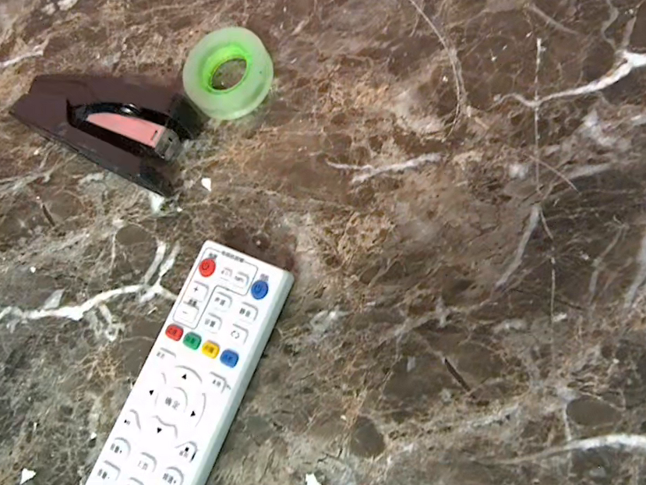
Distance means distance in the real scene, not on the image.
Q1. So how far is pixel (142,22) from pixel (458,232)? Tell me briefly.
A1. Looks like 24.3 cm.

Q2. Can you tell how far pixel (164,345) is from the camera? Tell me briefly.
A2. About 26.2 cm from the camera.

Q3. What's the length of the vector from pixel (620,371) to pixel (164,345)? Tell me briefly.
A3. Roughly 20.9 cm.

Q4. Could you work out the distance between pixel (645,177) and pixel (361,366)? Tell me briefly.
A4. About 15.9 cm.

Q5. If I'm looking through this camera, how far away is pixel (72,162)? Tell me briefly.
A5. Approximately 33.5 cm.

